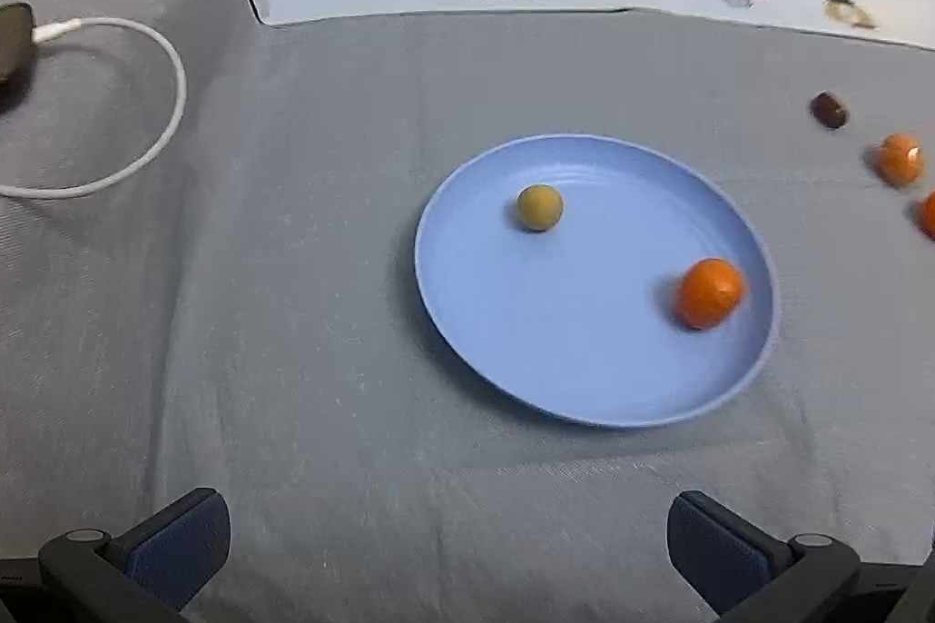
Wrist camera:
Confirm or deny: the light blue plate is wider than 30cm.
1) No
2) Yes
1) No
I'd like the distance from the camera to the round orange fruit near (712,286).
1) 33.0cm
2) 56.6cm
1) 33.0cm
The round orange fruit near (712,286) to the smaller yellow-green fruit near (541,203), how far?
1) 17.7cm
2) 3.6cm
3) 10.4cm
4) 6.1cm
3) 10.4cm
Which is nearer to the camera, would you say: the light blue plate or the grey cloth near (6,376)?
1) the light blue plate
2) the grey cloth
2) the grey cloth
